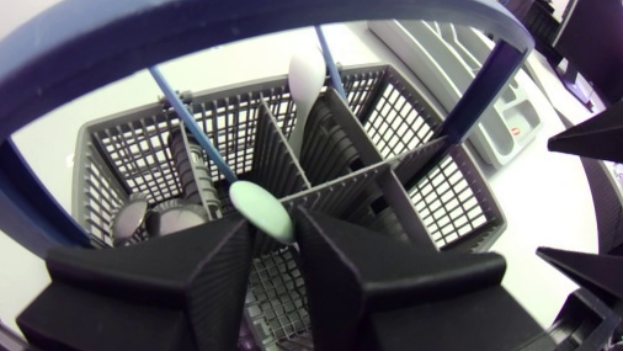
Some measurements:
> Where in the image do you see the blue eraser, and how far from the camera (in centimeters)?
I can't tell, because I don't see any blue eraser.
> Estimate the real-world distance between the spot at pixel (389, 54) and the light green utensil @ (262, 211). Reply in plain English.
That's roughly 41.9cm.
